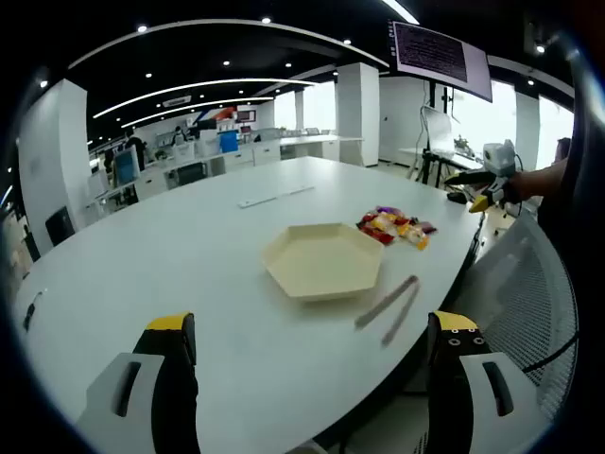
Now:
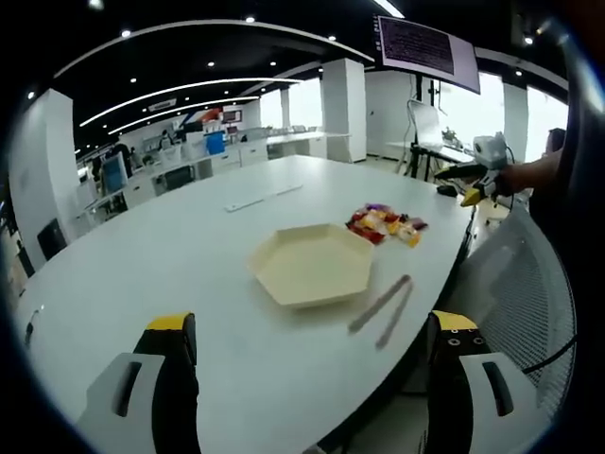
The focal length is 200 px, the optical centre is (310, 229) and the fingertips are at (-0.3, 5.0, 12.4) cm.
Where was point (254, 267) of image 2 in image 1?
[267, 260]
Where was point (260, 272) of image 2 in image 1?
[271, 265]
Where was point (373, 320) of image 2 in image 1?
[380, 317]
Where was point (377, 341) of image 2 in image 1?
[383, 338]
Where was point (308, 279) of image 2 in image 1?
[318, 275]
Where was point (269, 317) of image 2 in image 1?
[278, 310]
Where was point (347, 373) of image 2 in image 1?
[351, 367]
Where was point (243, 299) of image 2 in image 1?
[253, 292]
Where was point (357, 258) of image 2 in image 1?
[367, 258]
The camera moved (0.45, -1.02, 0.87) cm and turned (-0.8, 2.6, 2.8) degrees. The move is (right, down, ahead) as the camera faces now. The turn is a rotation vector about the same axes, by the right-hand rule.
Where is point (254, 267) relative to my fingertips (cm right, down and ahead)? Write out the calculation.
In image 1: (267, 260)
Lens distortion: small
With the camera's turn undone = (267, 260) rotated by (0.8, -2.6, -2.8) degrees = (259, 260)
Shift in y = 260 - 267 = -7 px, too small to triangulate
Depth ~ 32.9 cm
Right of the camera ~ -9.5 cm
Down from the camera ~ 6.4 cm
Offset = (right, down, depth) - fingertips = (-9.5, 6.4, 32.9) - (-0.3, 5.0, 12.4) = (-9.2, 1.4, 20.5) cm
If I closed now, would that point be between the fingertips? no
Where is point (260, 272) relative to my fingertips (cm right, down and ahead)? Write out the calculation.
In image 1: (271, 265)
Lens distortion: small
With the camera's turn undone = (271, 265) rotated by (0.8, -2.6, -2.8) degrees = (263, 265)
Shift in y = 265 - 272 = -7 px, too small to triangulate
Depth ~ 33.3 cm
Right of the camera ~ -8.6 cm
Down from the camera ~ 7.5 cm
Offset = (right, down, depth) - fingertips = (-8.6, 7.5, 33.3) - (-0.3, 5.0, 12.4) = (-8.3, 2.5, 20.9) cm
If I closed now, would that point be between the fingertips? no
